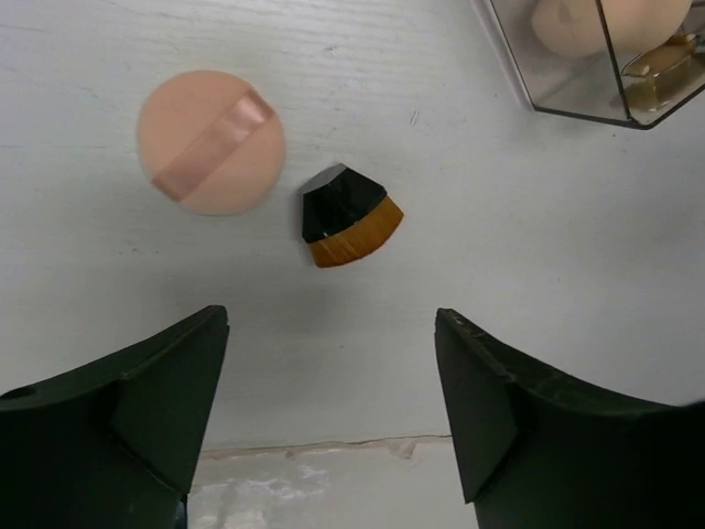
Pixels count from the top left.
Would shifting the peach round puff at (x=212, y=142) to the left, in the camera's view, reduce its clearance from the small black brush at (x=348, y=217)?
no
If the small black brush at (x=348, y=217) and the peach round puff at (x=212, y=142) exchange spots in this image, where does the small black brush at (x=348, y=217) sit relative to the peach round puff at (x=212, y=142), left or right?
left
